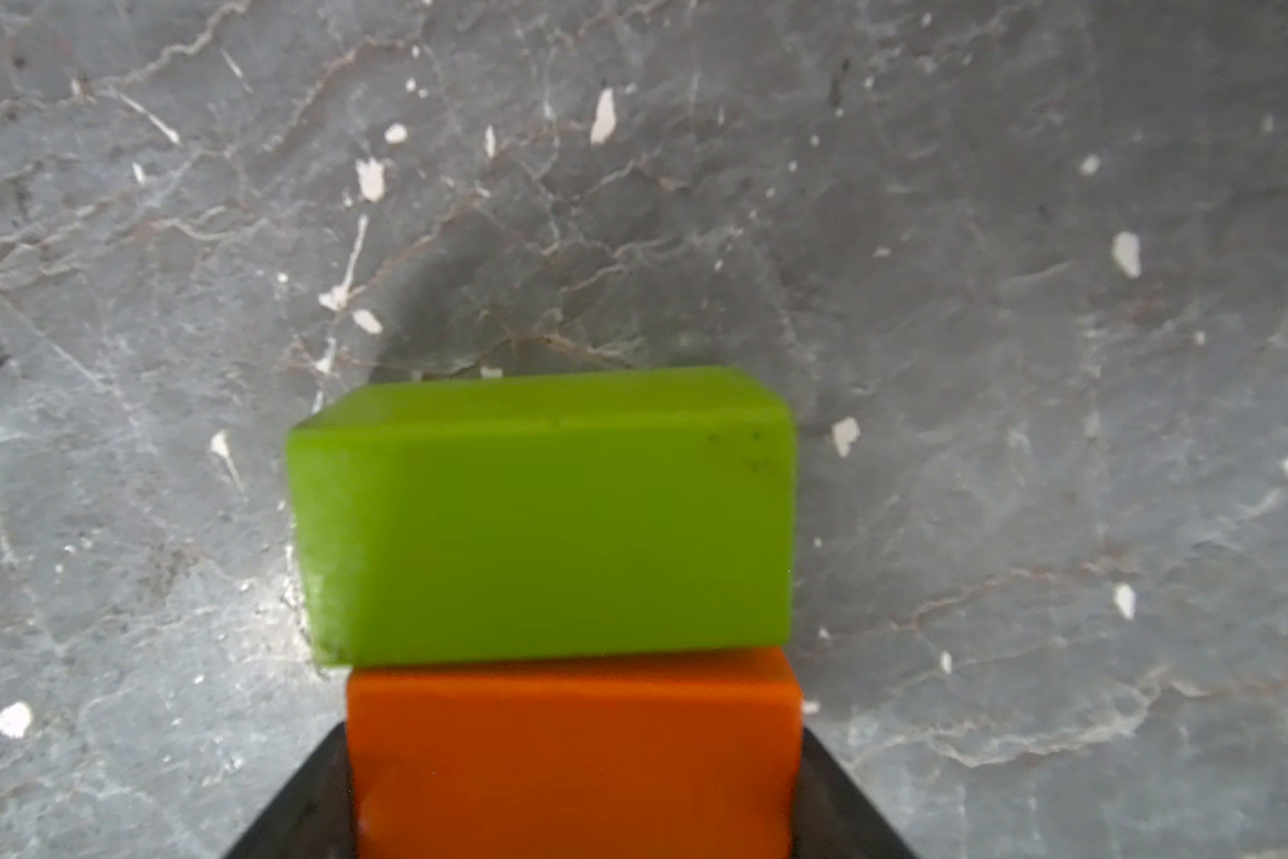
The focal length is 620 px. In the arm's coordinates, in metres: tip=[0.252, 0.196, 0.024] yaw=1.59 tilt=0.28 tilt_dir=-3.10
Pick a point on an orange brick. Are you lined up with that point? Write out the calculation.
Orange brick: at (611, 771)
Spot straight below the gripper: (587, 751)
Error right in the image ≈ 0.003 m
Error up in the image ≈ 0.008 m (as if seen from straight overhead; perspective puts the point's pixel below the landing spot)
Image right, in the arm's axes = (cos(yaw), sin(yaw)) = (cos(1.59), sin(1.59)) = (-0.019, 1.000)
Image up, in the arm's axes = (-sin(yaw), cos(yaw)) = (-1.000, -0.019)
Move = error right * image right + error up * image up = 0.003 * (-0.019, 1.000) + 0.008 * (-1.000, -0.019) = (-0.008, 0.003) m
New position = tip + move = (0.252, 0.196) + (-0.008, 0.003) = (0.244, 0.199) m
Distance to move = sqrt((-0.008)^2 + 0.003^2) = 0.009 m
Lined up (within 0.02 m)? 0.009 < 0.02, so yes
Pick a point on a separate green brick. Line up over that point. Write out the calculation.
Separate green brick: at (525, 517)
Spot straight below the gripper: (587, 751)
Error right in the image ≈ -0.007 m
Error up in the image ≈ 0.040 m
Image right, in the arm's axes = (cos(yaw), sin(yaw)) = (cos(1.59), sin(1.59)) = (-0.019, 1.000)
Image up, in the arm's axes = (-sin(yaw), cos(yaw)) = (-1.000, -0.019)
Move = error right * image right + error up * image up = -0.007 * (-0.019, 1.000) + 0.040 * (-1.000, -0.019) = (-0.040, -0.008) m
New position = tip + move = (0.252, 0.196) + (-0.040, -0.008) = (0.212, 0.188) m
Distance to move = sqrt((-0.040)^2 + (-0.008)^2) = 0.041 m
Lined up before the move (within 0.02 m)? 0.041 >= 0.02, so no
